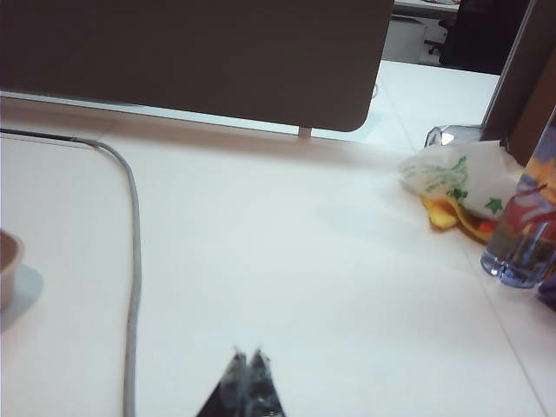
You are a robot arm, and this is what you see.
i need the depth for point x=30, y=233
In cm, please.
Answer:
Estimated at 41.3 cm.
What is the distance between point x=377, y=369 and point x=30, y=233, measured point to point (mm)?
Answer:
The distance is about 365 mm.
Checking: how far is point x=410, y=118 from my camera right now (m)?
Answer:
Point x=410, y=118 sits about 0.826 m away.
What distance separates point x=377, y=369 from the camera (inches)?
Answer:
12.4 in.
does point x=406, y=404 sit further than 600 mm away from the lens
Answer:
no
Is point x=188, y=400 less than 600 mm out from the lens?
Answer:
yes
